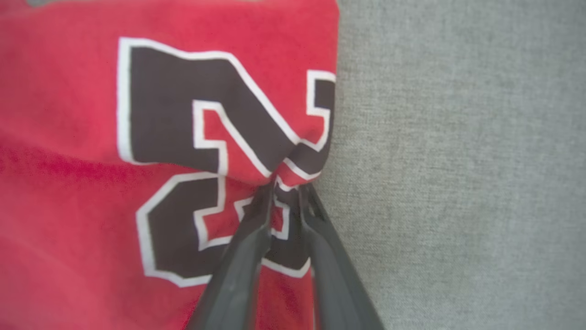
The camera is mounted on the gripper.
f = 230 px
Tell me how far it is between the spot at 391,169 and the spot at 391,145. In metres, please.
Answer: 0.010 metres.
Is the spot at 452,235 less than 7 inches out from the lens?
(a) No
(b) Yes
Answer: (b) Yes
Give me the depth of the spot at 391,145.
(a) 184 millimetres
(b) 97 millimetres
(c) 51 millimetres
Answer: (b) 97 millimetres
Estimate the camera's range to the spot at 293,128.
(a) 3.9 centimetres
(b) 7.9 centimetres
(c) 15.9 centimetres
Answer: (b) 7.9 centimetres
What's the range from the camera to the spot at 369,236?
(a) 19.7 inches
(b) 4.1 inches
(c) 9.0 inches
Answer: (b) 4.1 inches
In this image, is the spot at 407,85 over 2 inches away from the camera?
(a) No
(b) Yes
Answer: (b) Yes
